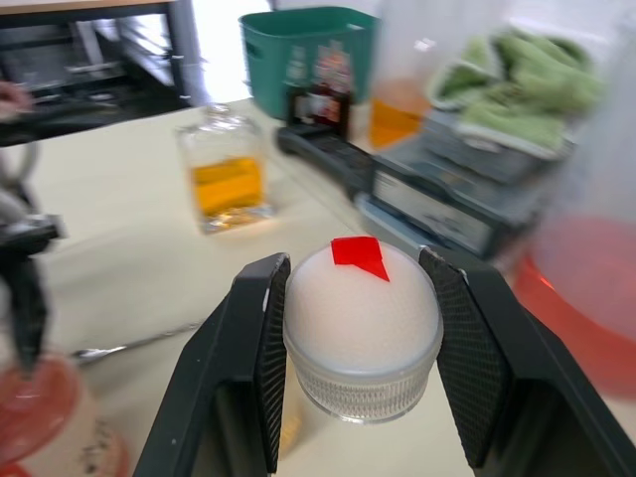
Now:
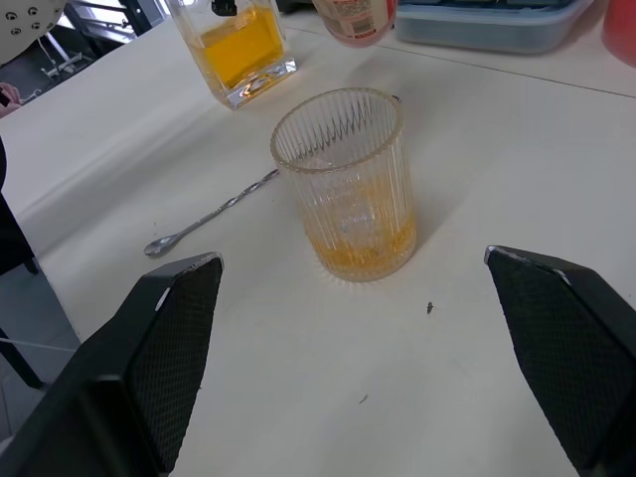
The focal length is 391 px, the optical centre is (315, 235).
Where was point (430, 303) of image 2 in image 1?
out of view
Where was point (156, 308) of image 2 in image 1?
on the gripper
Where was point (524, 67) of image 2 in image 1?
hidden
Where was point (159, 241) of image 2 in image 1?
[83, 353]
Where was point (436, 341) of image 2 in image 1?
out of view
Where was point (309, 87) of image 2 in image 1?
[274, 240]
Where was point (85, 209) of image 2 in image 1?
hidden
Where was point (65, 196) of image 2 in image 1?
hidden
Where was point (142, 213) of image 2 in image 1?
[84, 313]
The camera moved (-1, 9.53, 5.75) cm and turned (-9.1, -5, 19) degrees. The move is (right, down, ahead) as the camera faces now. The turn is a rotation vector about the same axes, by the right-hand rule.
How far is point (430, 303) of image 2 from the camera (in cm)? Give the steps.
Match in image 1: out of view, so can't triangulate
Estimated depth ≈ 21.8 cm
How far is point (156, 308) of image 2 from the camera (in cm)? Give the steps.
Match in image 1: it moves with the camera, so can't triangulate
Estimated depth ≈ 6.6 cm
